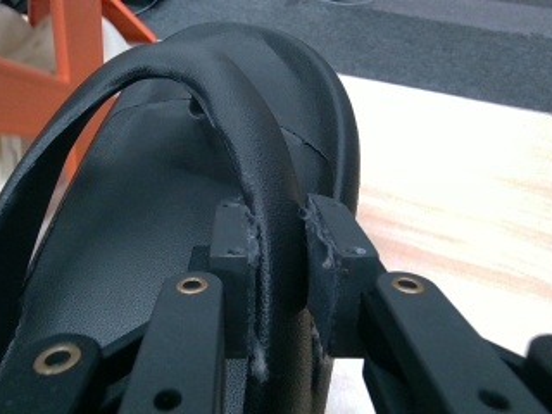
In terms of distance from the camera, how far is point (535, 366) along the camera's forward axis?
60mm

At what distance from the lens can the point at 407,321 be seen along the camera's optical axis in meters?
0.063

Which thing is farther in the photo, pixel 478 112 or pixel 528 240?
pixel 478 112

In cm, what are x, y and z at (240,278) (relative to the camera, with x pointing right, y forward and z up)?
(-0.7, 7.7, -1.5)

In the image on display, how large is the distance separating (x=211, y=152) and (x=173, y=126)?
0.088ft

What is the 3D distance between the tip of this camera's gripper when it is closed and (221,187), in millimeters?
53

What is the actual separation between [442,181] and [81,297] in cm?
24.7

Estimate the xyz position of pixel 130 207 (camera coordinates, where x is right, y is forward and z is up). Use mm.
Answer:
(-64, 160, 0)

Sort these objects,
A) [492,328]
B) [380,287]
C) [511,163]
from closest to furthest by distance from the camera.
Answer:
1. [380,287]
2. [492,328]
3. [511,163]

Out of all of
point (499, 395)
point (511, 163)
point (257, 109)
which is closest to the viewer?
point (499, 395)

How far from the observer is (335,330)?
3.07 inches

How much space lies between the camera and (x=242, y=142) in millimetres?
97

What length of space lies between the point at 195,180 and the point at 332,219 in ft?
0.290

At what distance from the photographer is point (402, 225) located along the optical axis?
264mm

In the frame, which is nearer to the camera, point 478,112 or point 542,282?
point 542,282

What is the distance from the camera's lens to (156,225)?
0.500 ft

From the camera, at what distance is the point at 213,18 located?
4.595 ft

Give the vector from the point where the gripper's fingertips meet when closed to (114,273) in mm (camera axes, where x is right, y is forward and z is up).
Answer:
(-63, 28, -17)

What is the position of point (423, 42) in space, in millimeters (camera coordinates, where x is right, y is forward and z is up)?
(495, 1303, 557)

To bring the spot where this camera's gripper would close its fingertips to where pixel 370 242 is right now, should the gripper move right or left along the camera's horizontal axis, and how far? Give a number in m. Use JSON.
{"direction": "right", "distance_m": 0.019}

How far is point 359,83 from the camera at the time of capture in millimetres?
332

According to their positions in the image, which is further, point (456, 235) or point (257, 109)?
point (456, 235)

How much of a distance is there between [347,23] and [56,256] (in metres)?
1.431

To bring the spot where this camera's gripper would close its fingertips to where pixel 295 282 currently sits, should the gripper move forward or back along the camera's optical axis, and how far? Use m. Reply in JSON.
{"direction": "back", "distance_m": 0.023}

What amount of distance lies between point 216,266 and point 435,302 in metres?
0.042

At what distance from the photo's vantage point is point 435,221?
0.265 meters

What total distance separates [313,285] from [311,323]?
0.010m
